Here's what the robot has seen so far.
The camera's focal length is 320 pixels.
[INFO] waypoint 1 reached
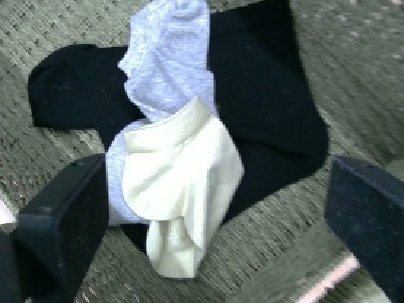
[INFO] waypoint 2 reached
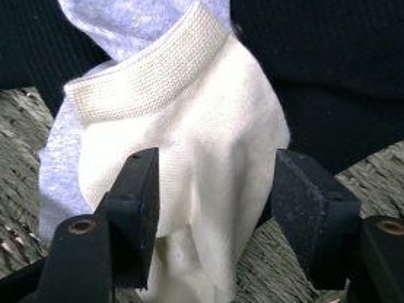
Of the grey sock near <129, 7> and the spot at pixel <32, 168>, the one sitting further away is the spot at pixel <32, 168>.
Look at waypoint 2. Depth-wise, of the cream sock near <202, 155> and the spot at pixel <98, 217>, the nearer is the spot at pixel <98, 217>.
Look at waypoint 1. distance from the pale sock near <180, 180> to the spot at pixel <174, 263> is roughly 3 in
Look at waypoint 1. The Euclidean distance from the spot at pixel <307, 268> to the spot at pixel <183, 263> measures 4 in.
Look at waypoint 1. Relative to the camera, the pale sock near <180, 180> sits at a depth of 9 in.
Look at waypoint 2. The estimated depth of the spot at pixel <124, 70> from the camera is 5 in.
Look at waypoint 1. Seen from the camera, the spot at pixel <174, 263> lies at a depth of 10 in.
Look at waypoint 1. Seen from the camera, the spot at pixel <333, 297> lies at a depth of 6 in.
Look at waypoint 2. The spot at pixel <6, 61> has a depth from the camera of 6 in.
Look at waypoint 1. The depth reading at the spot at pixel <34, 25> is 11 in.
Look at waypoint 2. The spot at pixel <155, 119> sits 5 in from the camera.
